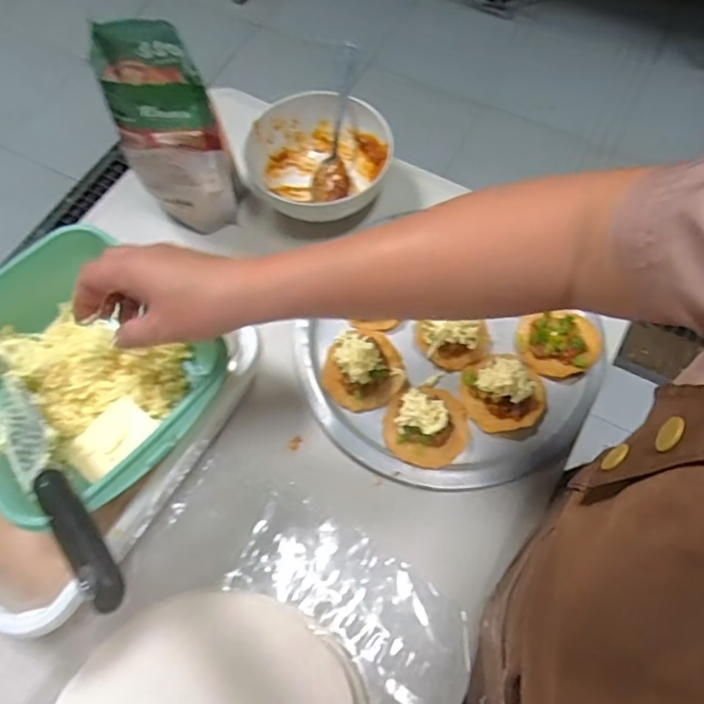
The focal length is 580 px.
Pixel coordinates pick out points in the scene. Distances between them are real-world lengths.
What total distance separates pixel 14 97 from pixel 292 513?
2.274 metres

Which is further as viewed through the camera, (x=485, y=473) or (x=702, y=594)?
(x=485, y=473)

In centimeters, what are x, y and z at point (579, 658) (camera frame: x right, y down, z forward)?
(8.8, 11.9, 22.2)

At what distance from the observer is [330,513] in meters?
0.545

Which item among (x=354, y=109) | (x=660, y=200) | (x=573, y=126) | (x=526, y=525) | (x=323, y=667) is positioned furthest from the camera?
(x=573, y=126)

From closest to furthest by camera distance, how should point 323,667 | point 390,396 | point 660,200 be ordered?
point 660,200 < point 323,667 < point 390,396

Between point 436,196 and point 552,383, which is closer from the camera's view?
point 552,383

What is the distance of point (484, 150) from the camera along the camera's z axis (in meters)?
2.001

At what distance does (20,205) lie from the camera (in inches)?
74.73

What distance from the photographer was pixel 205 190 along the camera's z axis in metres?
0.631

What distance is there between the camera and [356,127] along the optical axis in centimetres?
69.2

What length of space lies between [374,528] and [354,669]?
0.116m

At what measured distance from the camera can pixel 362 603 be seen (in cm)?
50.1

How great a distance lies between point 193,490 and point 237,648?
148mm

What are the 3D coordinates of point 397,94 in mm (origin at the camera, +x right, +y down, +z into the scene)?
(150, -839, 1912)

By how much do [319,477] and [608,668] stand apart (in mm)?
377

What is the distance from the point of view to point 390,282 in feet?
1.187

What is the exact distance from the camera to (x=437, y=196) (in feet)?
2.349

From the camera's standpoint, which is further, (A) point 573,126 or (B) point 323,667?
(A) point 573,126

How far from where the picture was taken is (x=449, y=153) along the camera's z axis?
2.037 metres

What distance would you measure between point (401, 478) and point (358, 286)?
243 mm

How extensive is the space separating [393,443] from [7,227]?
180.2cm

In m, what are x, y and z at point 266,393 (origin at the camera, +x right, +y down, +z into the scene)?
(-0.086, 0.042, 0.592)
